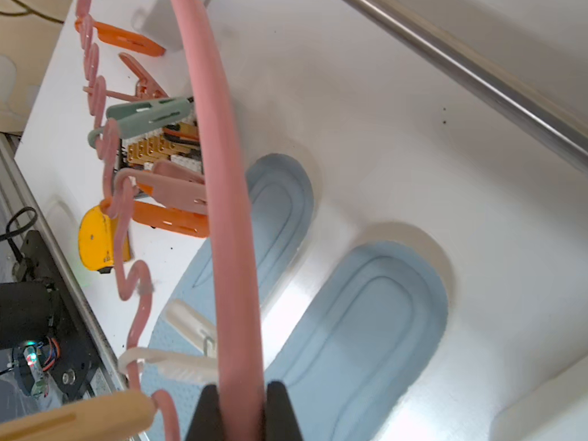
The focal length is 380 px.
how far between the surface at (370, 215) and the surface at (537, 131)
roughly 8.8 cm
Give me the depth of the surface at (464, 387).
roughly 21.1 cm
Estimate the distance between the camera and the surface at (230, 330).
roughly 8.3 cm
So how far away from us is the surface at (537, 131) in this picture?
roughly 19.2 cm
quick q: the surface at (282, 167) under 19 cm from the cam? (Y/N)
N
